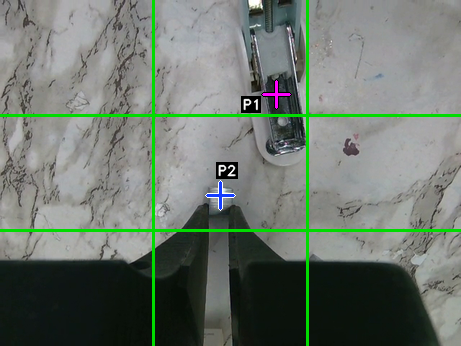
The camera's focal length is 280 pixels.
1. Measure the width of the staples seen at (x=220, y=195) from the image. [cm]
1.2
